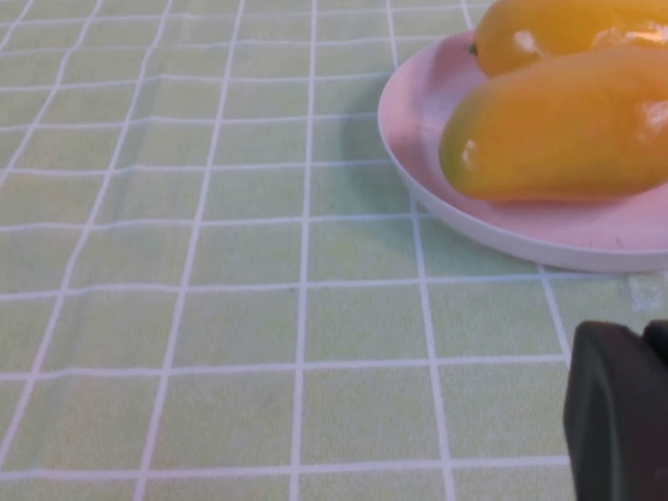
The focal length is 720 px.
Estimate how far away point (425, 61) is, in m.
0.372
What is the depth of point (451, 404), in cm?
24.5
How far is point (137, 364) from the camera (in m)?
0.264
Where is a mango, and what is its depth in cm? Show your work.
Pixel: (604, 123)
Endpoints: (572, 55), (596, 200)
Apparent size = √((596 - 572)² + (200 - 55)²) = 147 px
Physical size ≈ 6.1 cm
Depth = focal length × physical size / apparent size = 720 × 6.1 / 147 = 29.9 cm
